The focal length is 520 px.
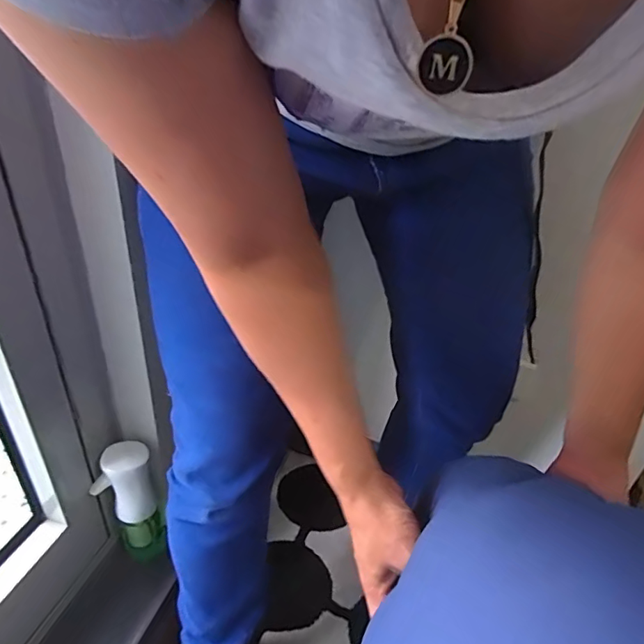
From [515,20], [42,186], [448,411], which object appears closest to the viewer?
[515,20]

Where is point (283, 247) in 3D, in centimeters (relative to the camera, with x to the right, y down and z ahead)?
(-2.4, -4.2, 32.9)

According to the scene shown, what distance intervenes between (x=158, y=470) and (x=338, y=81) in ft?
1.855

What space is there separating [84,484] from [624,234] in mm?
614

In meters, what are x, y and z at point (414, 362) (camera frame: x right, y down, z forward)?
(0.102, 0.049, 0.560)

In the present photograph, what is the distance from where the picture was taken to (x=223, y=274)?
31.3 cm

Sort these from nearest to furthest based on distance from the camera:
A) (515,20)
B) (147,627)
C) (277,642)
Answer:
(515,20), (147,627), (277,642)

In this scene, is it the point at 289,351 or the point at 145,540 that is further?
the point at 145,540

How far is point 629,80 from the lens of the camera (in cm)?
20.1

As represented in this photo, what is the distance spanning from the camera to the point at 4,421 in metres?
0.522

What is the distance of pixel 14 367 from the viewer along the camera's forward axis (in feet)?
1.584

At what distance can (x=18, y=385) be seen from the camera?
0.492 metres

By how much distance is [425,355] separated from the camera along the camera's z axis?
0.556 m

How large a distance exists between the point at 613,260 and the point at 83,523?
64.1 cm

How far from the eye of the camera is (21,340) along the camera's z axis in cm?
48.1

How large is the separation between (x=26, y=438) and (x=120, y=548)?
251mm

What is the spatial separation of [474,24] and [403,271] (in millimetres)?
310

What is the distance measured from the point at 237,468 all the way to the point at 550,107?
0.348 metres

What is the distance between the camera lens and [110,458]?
60.2 centimetres

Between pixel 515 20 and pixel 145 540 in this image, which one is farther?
pixel 145 540

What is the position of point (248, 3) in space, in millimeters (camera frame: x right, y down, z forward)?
(-25, -106, 192)

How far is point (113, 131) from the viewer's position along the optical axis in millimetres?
235

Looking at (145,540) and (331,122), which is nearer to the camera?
(331,122)
